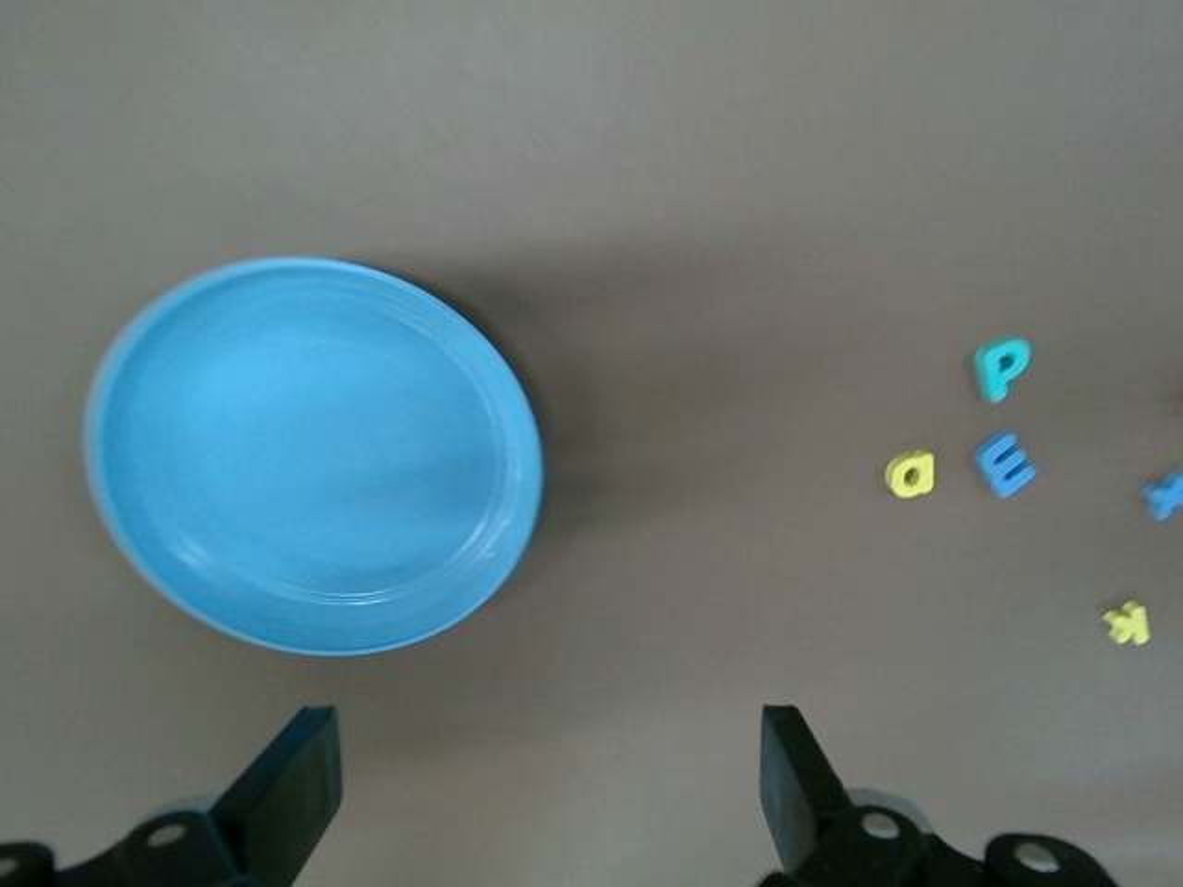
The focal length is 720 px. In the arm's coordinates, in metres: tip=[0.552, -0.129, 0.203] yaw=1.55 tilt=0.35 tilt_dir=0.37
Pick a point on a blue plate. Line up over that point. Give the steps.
Blue plate: at (315, 451)
Going straight down, the gripper lands at: (517, 428)
Offset right in the picture: about -0.097 m
Offset up in the picture: about -0.012 m
Picture right, in the arm's axes = (cos(yaw), sin(yaw)) = (cos(1.55), sin(1.55)) = (0.021, 1.000)
Picture up, in the arm's axes = (-sin(yaw), cos(yaw)) = (-1.000, 0.021)
Move = offset right * picture right + offset up * picture up = -0.097 * (0.021, 1.000) + (-0.012) * (-1.000, 0.021) = (0.010, -0.097) m
Goal = tip + move = (0.552, -0.129) + (0.010, -0.097) = (0.562, -0.226) m
Distance to move = sqrt(0.010^2 + (-0.097)^2) = 0.098 m
Lined up before the move (within 0.02 m)? 0.098 >= 0.02, so no
